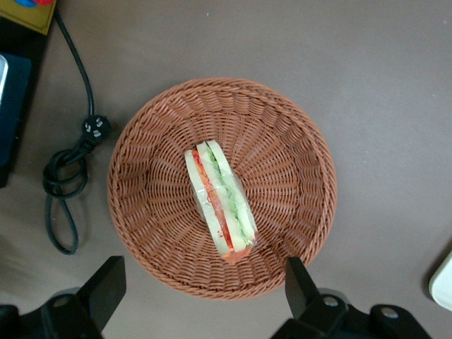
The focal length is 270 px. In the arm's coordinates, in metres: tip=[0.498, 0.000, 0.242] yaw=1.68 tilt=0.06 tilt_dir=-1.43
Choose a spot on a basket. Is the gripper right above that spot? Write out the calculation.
Basket: at (144, 211)
Going straight down, the gripper lands at: (224, 197)
Error right in the image ≈ -0.122 m
Error up in the image ≈ -0.041 m
Image right, in the arm's axes = (cos(yaw), sin(yaw)) = (cos(1.68), sin(1.68)) = (-0.109, 0.994)
Image up, in the arm's axes = (-sin(yaw), cos(yaw)) = (-0.994, -0.109)
Move = error right · image right + error up · image up = -0.122 · (-0.109, 0.994) + (-0.041) · (-0.994, -0.109) = (0.054, -0.117) m
Target = tip + move = (0.498, 0.000) + (0.054, -0.117) = (0.552, -0.117) m
Length of the move = √(0.054² + (-0.117)²) = 0.129 m
Lined up (within 0.02 m)? 0.129 ≥ 0.02, so no
